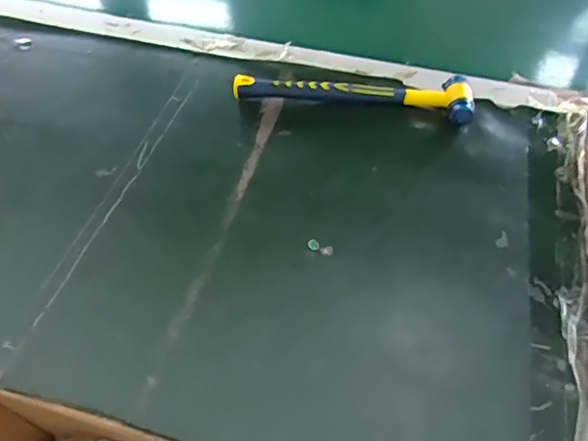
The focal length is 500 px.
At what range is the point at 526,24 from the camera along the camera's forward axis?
4.156 ft

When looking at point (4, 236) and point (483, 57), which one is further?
point (483, 57)

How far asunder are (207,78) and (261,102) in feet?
0.233

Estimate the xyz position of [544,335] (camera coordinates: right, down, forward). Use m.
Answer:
(0.192, 0.088, 0.385)

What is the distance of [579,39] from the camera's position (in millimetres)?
1123

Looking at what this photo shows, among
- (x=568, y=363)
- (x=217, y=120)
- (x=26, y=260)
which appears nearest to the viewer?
(x=568, y=363)

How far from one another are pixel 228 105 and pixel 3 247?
0.253m

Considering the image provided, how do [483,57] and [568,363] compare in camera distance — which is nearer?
[568,363]

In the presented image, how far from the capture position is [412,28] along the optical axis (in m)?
1.639

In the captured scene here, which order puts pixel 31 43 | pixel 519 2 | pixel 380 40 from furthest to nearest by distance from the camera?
pixel 380 40
pixel 519 2
pixel 31 43

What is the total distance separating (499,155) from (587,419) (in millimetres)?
246

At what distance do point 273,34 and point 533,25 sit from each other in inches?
36.00

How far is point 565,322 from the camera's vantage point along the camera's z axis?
1.275 ft

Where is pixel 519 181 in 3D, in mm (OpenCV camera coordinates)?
(210, -36, 468)

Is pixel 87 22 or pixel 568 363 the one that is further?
pixel 87 22

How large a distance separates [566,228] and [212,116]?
0.353 m

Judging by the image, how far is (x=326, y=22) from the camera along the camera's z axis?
178.3 cm

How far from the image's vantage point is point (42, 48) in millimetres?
593

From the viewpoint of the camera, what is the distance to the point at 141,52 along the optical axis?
23.05 inches

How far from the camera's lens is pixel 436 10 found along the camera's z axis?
5.017 feet

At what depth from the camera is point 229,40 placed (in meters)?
0.603

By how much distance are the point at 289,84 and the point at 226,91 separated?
0.071m

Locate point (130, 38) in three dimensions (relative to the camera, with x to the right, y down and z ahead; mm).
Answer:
(-195, -218, 601)
